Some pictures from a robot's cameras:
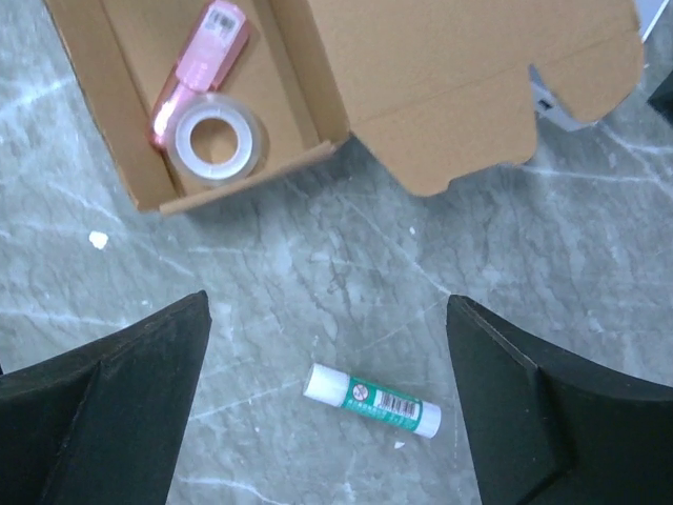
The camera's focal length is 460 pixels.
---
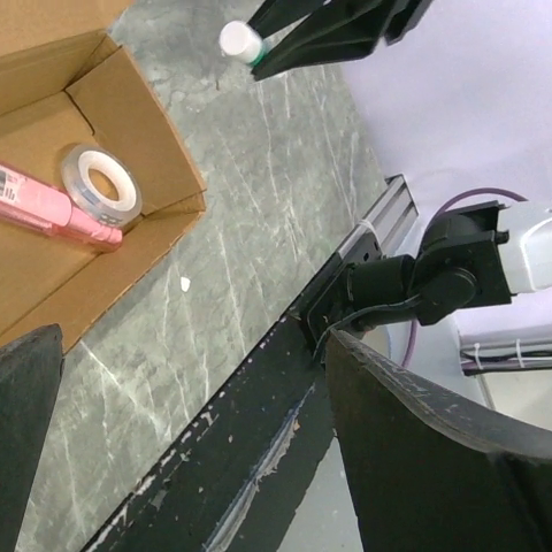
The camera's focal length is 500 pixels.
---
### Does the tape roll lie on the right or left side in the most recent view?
left

